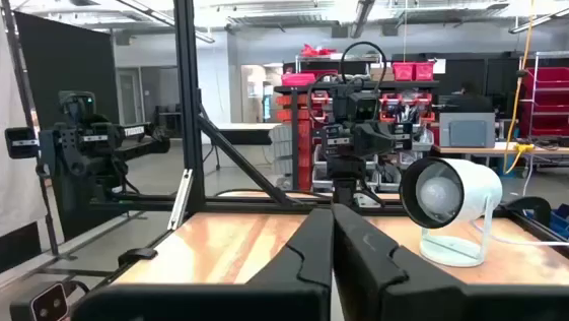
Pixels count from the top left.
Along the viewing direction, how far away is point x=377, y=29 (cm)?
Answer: I'd estimate 472.3 centimetres.
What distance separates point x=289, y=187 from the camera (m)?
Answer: 2.761 metres, roughly.
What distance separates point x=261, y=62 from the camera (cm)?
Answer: Approximately 497.6 centimetres.
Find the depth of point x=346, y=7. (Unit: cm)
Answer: Looks like 460.5 centimetres.
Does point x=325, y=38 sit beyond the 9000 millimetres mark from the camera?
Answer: no
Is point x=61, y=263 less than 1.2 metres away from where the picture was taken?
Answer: no
